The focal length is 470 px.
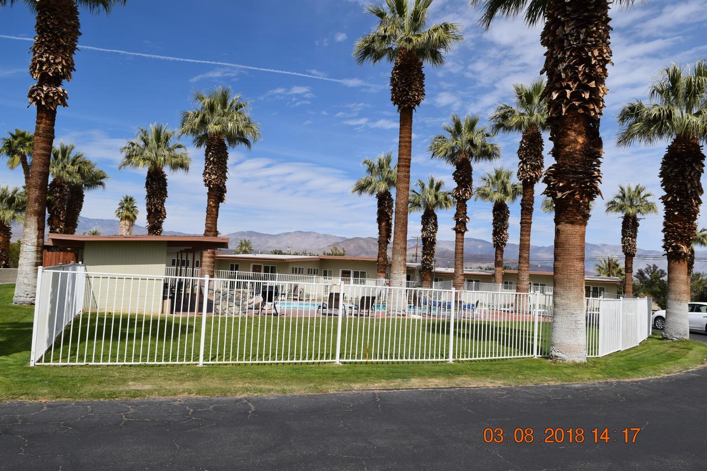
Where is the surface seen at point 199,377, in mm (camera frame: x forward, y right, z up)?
(7945, -2633, -2421)

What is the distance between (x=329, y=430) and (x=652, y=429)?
439 cm

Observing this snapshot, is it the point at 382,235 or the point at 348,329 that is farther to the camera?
the point at 382,235

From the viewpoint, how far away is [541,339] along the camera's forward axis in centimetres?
1219

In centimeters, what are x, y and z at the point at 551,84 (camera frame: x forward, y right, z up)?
(1177, 501, 383)

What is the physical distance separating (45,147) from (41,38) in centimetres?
387

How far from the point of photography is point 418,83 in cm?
2206

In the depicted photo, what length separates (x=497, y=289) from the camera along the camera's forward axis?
35.1 m

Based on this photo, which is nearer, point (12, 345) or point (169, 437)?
point (169, 437)

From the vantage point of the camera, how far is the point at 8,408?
5.91 metres

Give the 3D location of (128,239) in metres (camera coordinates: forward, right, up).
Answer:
(17.39, -8.40, -0.14)

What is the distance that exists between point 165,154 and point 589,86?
28360 millimetres

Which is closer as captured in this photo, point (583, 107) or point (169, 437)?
point (169, 437)

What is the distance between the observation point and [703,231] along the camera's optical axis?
50.0m

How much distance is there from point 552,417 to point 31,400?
7.21 meters

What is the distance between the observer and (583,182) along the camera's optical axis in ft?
36.3

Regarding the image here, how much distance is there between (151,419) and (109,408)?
76 cm

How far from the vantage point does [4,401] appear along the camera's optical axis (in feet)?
20.2

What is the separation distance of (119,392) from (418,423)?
14.2 ft

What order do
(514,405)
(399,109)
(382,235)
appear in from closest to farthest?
1. (514,405)
2. (399,109)
3. (382,235)

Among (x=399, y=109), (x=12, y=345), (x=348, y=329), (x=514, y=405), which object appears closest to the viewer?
(x=514, y=405)

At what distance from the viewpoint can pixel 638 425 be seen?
21.2ft

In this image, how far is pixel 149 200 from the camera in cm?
3247
